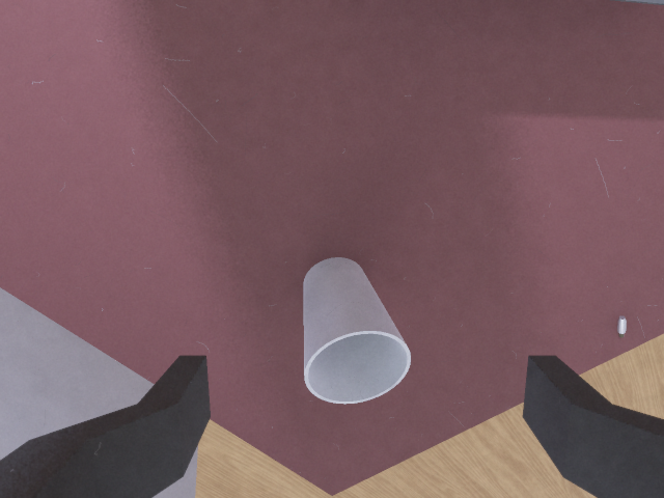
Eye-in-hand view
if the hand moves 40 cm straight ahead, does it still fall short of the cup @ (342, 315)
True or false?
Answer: false
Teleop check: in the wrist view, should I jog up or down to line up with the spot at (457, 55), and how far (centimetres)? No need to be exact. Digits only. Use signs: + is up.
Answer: 14
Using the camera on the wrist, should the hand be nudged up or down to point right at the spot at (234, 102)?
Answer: up
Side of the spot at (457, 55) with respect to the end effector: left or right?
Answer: right
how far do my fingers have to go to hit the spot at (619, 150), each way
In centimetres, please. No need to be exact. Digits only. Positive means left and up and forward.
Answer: [-25, 7, 30]
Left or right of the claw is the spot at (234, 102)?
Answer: left
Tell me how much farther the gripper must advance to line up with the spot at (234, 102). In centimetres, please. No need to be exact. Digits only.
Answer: 21
